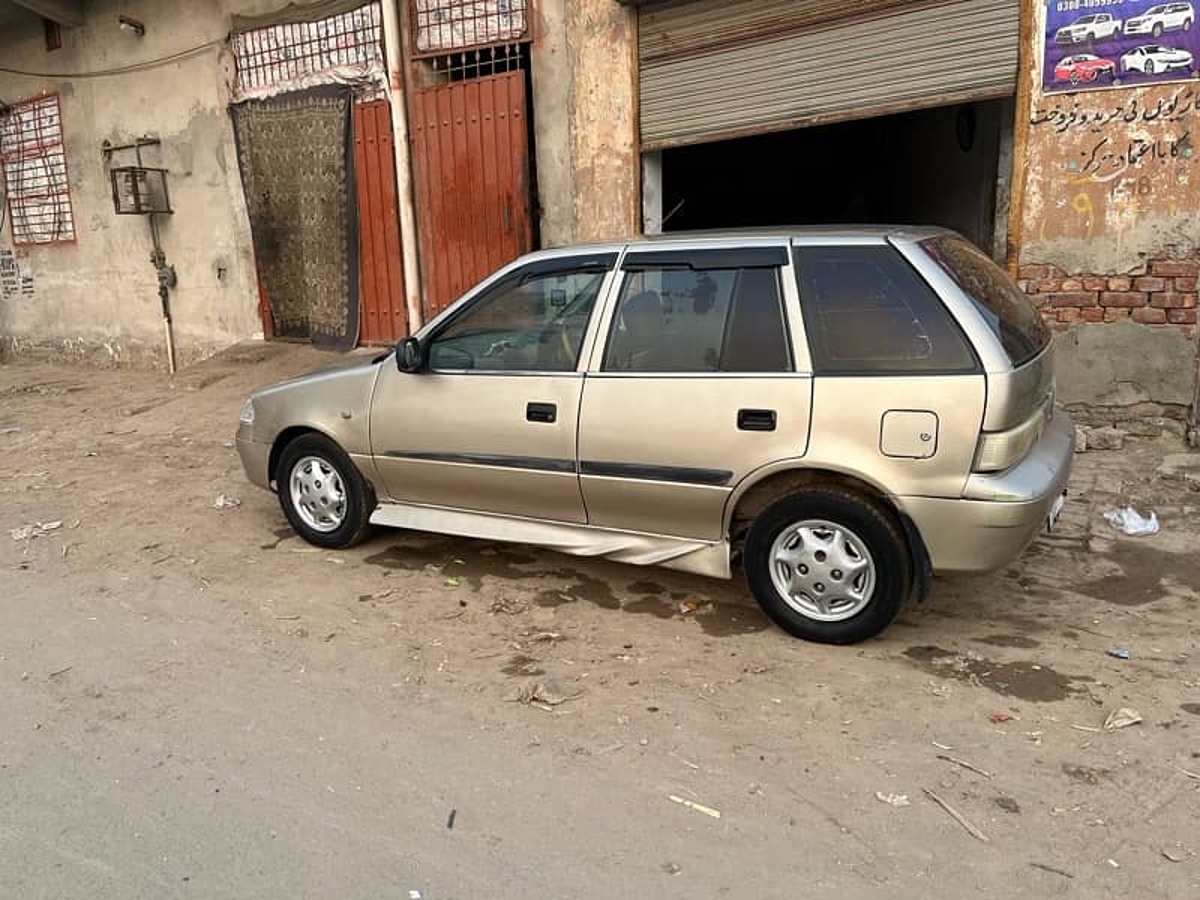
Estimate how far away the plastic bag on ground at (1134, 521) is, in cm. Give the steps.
Opposite edges: (1102, 514), (1159, 528)
Actual span ≈ 32.8 cm
Apparent span = √((1159 - 1102)² + (528 - 514)²) = 59 px
Focal length ≈ 930 px
Distance = focal length · actual span / apparent span = 930 · 32.8 / 59 = 517.0 cm
